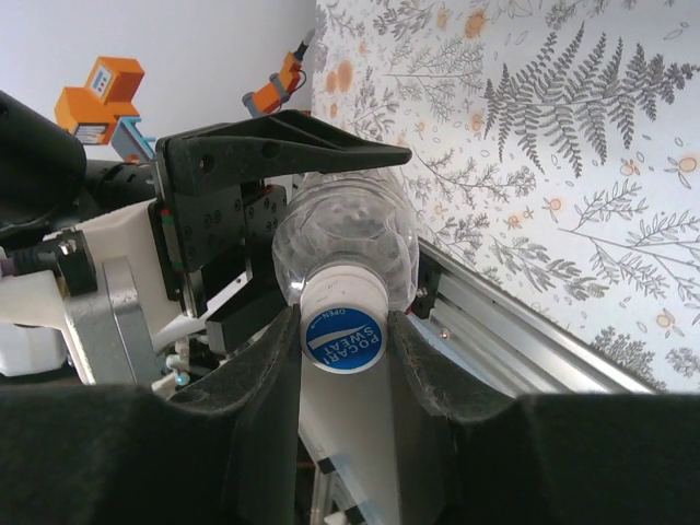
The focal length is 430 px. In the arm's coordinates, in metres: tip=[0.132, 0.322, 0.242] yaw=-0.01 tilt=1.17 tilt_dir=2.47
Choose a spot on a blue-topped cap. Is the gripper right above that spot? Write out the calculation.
Blue-topped cap: pixel (342, 331)
Where the gripper would land: (691, 246)
Offset right in the picture ≈ 0.012 m (measured parallel to the ground, though from here the point appears left of the landing spot)
Offset up in the picture ≈ 0.001 m
Picture right, in the arm's axes = (cos(yaw), sin(yaw)) = (cos(-0.01), sin(-0.01)) = (1.000, -0.010)
Picture up, in the arm's axes = (-sin(yaw), cos(yaw)) = (0.010, 1.000)
Move = offset right × picture right + offset up × picture up = 0.012 × (1.000, -0.010) + 0.001 × (0.010, 1.000) = (0.012, 0.001) m
Target = tip + move = (0.132, 0.322) + (0.012, 0.001) = (0.144, 0.323) m
Distance to move = √(0.012² + 0.001²) = 0.012 m
Lined up (within 0.02 m)? 0.012 < 0.02, so yes
